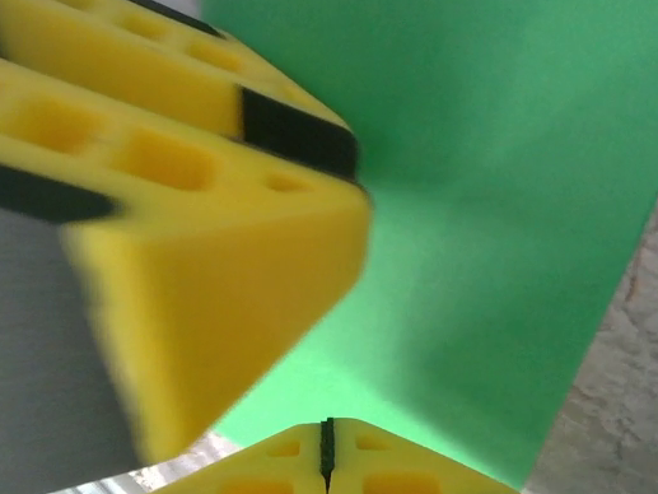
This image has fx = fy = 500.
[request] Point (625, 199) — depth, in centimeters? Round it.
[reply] 7
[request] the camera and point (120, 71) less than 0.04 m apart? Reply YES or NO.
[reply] NO.
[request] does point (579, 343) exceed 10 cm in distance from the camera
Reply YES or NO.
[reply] NO.
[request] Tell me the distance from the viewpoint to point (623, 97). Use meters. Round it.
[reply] 0.07
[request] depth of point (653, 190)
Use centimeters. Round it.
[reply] 7
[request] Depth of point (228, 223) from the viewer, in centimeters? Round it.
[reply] 5
